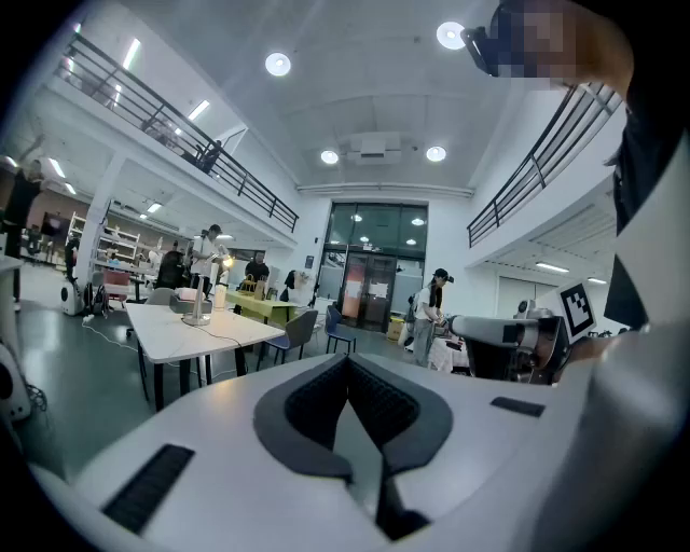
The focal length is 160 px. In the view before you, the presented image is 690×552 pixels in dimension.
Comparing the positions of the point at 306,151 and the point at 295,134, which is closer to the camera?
the point at 295,134

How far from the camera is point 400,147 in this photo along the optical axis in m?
3.778

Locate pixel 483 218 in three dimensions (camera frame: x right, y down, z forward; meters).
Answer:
(3.826, -1.581, 3.570)

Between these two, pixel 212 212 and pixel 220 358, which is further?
pixel 212 212

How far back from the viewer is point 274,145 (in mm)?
3933

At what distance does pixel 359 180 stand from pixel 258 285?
5.205 meters

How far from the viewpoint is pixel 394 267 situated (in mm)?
5184

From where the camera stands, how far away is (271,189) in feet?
14.752

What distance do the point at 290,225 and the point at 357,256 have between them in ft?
8.801

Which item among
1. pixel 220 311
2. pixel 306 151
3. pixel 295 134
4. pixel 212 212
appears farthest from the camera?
pixel 306 151

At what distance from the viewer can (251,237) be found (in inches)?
208.61

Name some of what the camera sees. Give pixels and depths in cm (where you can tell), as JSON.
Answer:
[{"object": "small desk lamp", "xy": [197, 303], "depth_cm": 66.2}, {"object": "white table", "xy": [177, 333]}]

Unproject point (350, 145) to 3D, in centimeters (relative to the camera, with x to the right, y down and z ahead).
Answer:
(19.6, -403.4, 425.4)

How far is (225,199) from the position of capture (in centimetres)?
295.7

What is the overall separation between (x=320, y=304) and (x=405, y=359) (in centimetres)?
306.8

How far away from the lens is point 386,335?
15.532 feet

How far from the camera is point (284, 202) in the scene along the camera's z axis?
5173 mm

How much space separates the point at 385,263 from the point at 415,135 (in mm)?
3949
